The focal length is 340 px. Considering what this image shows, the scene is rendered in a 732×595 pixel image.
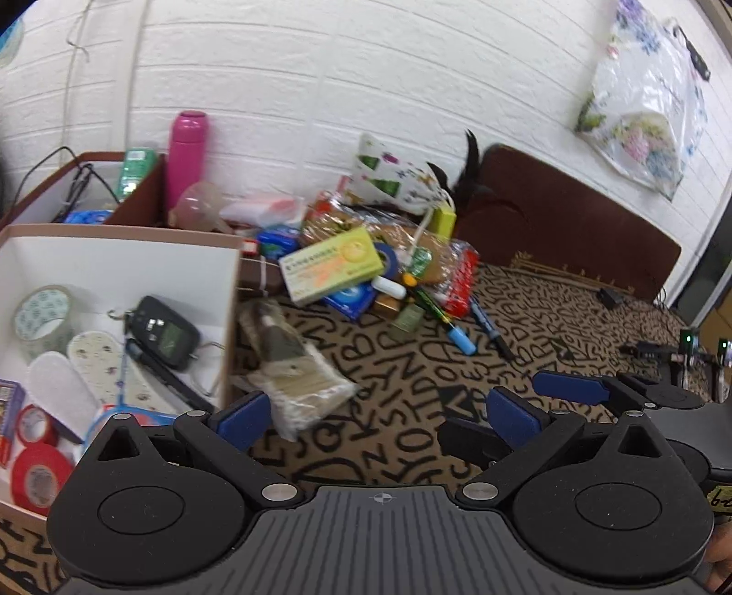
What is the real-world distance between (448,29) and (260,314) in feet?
1.74

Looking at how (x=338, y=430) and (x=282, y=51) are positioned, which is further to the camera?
(x=282, y=51)

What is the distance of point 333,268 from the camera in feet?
1.37

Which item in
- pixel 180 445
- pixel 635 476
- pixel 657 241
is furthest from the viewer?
pixel 657 241

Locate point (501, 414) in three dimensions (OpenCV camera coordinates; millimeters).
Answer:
(45, 39, 117)

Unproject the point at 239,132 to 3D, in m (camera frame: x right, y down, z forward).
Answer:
(-0.228, -0.290, 0.470)

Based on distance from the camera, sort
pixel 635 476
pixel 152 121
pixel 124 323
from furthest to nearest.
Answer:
pixel 152 121 → pixel 124 323 → pixel 635 476

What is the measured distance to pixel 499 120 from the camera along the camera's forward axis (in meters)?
0.54

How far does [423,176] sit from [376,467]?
0.37m

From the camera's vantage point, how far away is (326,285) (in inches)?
16.23

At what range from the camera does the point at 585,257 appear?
752mm

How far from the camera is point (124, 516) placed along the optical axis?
43mm

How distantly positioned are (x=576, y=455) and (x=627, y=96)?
75.5cm

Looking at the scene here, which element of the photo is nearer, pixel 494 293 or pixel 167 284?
pixel 167 284

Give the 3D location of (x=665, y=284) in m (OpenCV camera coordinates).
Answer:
(1.048, -0.097, 0.925)

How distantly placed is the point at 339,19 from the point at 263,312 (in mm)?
456

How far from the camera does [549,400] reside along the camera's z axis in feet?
1.38

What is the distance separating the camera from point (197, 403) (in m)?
0.27

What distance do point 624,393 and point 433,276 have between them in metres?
0.33

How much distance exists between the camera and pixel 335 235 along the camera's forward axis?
46.4 centimetres

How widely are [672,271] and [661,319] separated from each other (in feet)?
0.83

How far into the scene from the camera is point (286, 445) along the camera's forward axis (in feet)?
0.92

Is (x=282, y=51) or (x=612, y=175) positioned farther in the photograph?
(x=612, y=175)
